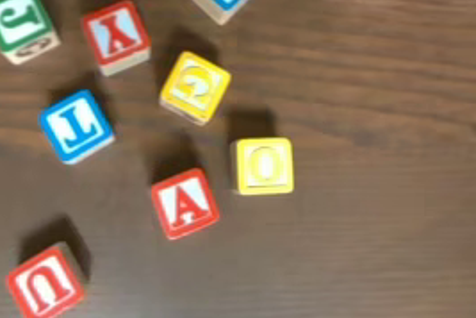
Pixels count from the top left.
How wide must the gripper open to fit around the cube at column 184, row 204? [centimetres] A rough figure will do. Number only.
3

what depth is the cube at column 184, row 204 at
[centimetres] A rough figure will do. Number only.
31

